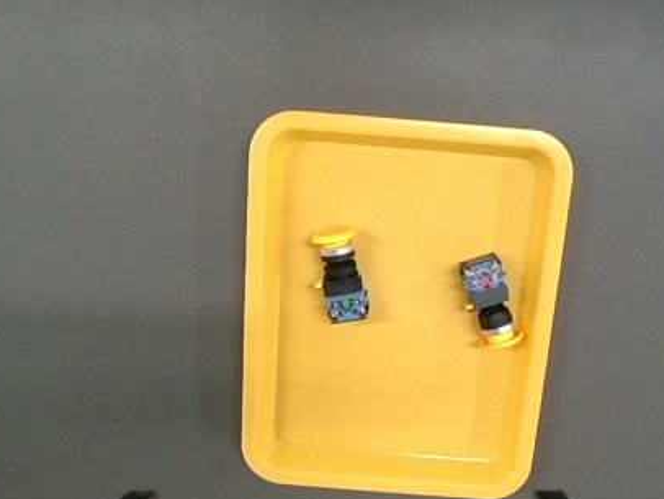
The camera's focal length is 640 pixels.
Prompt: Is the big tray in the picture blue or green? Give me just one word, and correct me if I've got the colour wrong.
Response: Yellow

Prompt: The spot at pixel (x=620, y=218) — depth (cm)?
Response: ~53 cm.

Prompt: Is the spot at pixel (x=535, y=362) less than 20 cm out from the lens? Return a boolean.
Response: False

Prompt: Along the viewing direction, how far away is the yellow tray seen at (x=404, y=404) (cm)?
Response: ~58 cm.

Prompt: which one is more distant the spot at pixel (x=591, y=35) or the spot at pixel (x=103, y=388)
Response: The spot at pixel (x=103, y=388).

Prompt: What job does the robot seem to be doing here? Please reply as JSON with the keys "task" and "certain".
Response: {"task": "probably picking or placing small switch-like parts in a tray", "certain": false}

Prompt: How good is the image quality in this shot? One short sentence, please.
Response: The scene is lit well enough to make things out, but the picture is a bit soft and grainy.

